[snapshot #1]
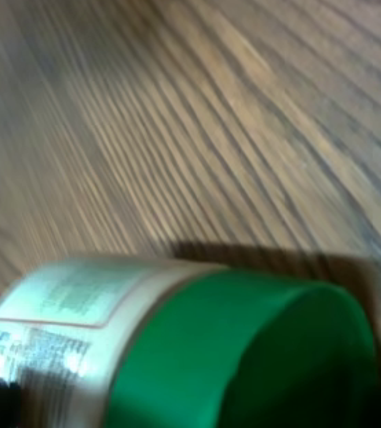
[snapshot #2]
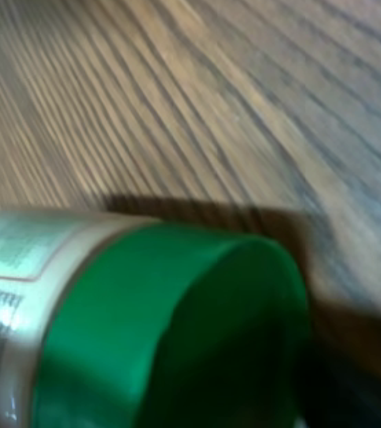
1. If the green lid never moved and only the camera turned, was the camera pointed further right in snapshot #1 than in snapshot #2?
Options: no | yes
no
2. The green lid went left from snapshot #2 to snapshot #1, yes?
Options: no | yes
no
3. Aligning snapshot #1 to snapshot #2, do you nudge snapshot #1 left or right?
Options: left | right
left
